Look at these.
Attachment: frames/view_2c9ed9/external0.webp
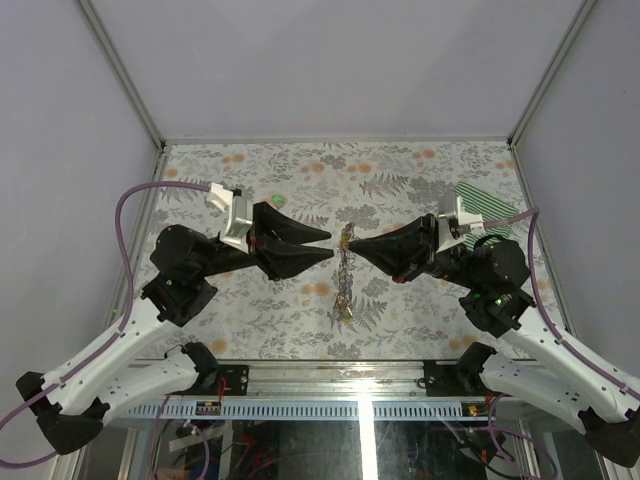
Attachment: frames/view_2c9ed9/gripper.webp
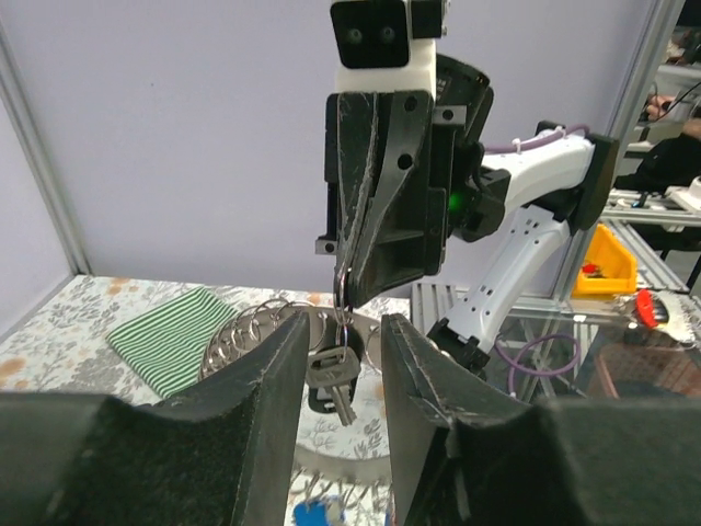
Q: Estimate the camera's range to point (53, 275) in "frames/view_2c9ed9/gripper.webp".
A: 0.878 m
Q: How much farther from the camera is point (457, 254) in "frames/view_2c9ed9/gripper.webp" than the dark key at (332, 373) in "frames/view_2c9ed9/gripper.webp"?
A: 0.700 m
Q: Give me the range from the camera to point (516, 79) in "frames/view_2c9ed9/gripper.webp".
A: 0.677 m
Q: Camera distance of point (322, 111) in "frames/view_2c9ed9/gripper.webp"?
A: 0.727 m
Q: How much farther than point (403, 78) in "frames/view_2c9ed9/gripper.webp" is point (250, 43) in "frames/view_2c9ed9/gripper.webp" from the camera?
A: 0.445 m
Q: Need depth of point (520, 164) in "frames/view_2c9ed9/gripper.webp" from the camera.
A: 0.418 m
